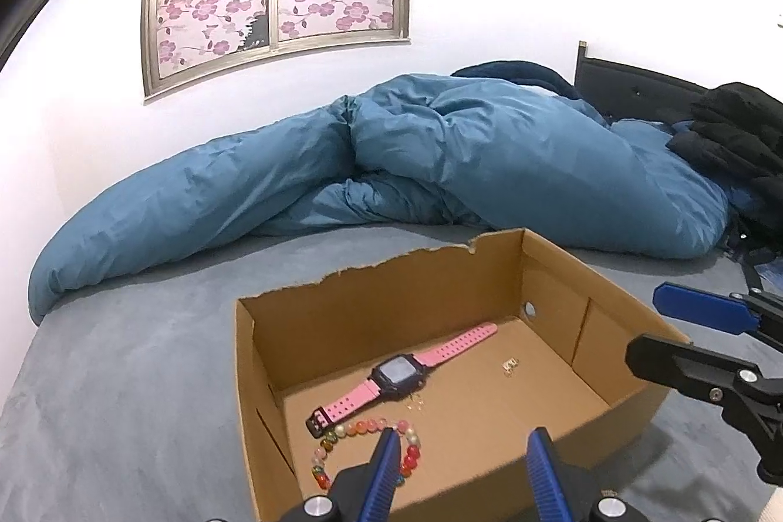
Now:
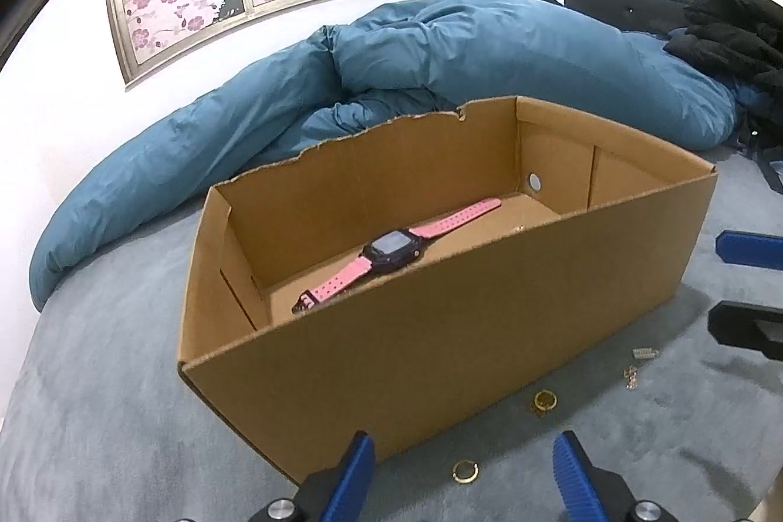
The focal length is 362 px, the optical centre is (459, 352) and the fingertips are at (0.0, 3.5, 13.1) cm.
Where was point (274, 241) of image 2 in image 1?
[291, 351]
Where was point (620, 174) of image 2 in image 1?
[607, 331]
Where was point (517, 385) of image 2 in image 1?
[499, 519]
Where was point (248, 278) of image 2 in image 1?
[265, 386]
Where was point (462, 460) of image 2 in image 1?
out of view
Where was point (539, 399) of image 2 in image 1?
out of view
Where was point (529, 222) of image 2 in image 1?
[520, 356]
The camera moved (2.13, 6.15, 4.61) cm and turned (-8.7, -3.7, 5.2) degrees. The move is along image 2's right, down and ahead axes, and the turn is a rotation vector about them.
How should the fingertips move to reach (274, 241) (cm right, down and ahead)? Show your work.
In image 1: (291, 351)
Lens distortion: too large to triangulate
Depth by eye ≈ 27.2 cm
Right of the camera ≈ -15.9 cm
Down from the camera ≈ -9.6 cm
From the fingertips = (right, down, depth) − fingertips = (-15.9, -9.6, 27.2) − (0.0, 3.5, 13.1) = (-15.9, -13.1, 14.1) cm
Between the fingers? no
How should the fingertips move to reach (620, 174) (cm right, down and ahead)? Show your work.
In image 1: (607, 331)
Lens distortion: too large to triangulate
Depth by eye ≈ 24.3 cm
Right of the camera ≈ 12.8 cm
Down from the camera ≈ -14.3 cm
From the fingertips = (right, down, depth) − fingertips = (12.8, -14.3, 24.3) − (0.0, 3.5, 13.1) = (12.8, -17.8, 11.2) cm
Between the fingers? no
